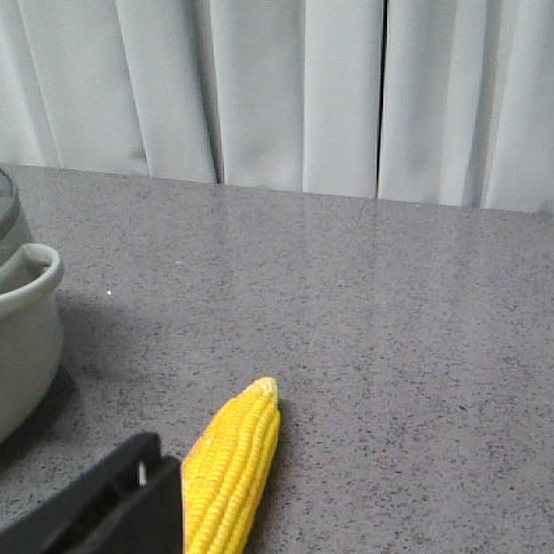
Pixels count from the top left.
Determine how far the end effector tips are from the corn at column 226, row 468. In millimeters, please. No need to be exact. -> 248 mm.
What's the depth of the pot at column 5, row 329 in this frame? In millimeters, please. No need to be exact. -> 372 mm.
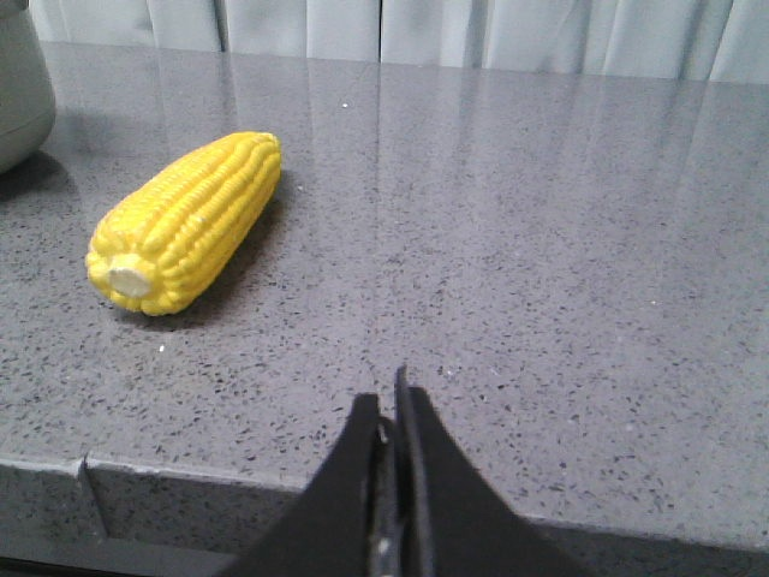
Determine how far the end effector tips are from the corn at column 166, row 241. In millimeters, please. No need to be exact. -> 154 mm.
